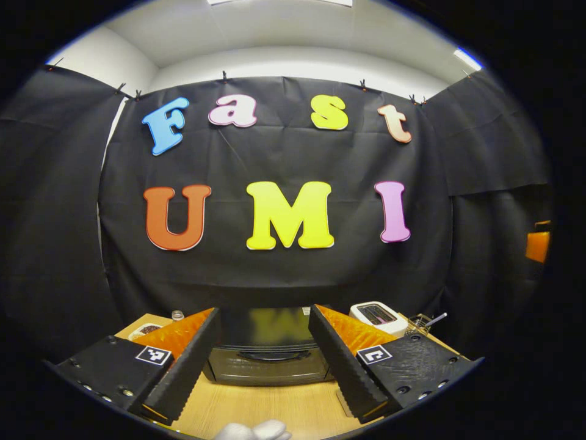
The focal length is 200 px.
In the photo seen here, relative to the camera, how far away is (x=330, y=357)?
8.7 centimetres

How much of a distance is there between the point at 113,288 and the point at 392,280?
133.6 cm

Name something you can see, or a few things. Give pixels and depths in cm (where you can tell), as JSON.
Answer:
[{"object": "wooden table", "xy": [270, 409]}, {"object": "electric oven", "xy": [270, 354], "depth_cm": 28.7}]

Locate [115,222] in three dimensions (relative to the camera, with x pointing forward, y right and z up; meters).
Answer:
(0.602, -0.785, -0.007)

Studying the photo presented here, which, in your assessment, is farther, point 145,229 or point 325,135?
point 325,135

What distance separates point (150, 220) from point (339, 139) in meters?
0.937

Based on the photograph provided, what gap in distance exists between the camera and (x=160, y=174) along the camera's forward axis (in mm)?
685

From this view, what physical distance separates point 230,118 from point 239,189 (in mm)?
403

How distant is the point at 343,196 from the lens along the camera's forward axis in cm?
80.3

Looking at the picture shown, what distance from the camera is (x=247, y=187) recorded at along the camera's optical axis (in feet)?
2.442

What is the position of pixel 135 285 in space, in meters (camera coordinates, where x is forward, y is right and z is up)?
(0.620, -0.701, -0.340)

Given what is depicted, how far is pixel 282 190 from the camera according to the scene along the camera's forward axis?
2.529ft

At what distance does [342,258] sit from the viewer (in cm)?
75.7

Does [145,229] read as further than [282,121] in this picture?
No

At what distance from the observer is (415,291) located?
2.566 ft

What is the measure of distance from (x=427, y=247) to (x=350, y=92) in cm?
99.8

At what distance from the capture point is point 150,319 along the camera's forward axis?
0.522 metres
